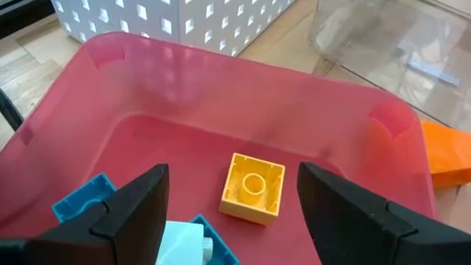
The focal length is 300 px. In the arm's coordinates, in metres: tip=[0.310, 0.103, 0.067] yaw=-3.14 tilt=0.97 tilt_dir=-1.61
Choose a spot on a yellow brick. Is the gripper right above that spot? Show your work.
Yellow brick: at (252, 188)
Spot straight below the gripper: (218, 236)
Offset right in the picture ≈ 0.019 m
Offset up in the picture ≈ 0.022 m
Picture right, in the arm's axes = (cos(yaw), sin(yaw)) = (cos(-3.14), sin(-3.14)) = (-1.000, -0.002)
Picture up, in the arm's axes = (-sin(yaw), cos(yaw)) = (0.002, -1.000)
Move = offset right * picture right + offset up * picture up = 0.019 * (-1.000, -0.002) + 0.022 * (0.002, -1.000) = (-0.019, -0.022) m
Target = tip + move = (0.310, 0.103) + (-0.019, -0.022) = (0.291, 0.081) m
Length of the move = sqrt((-0.019)^2 + (-0.022)^2) = 0.029 m
Lined up (within 0.02 m)? 0.029 >= 0.02, so no
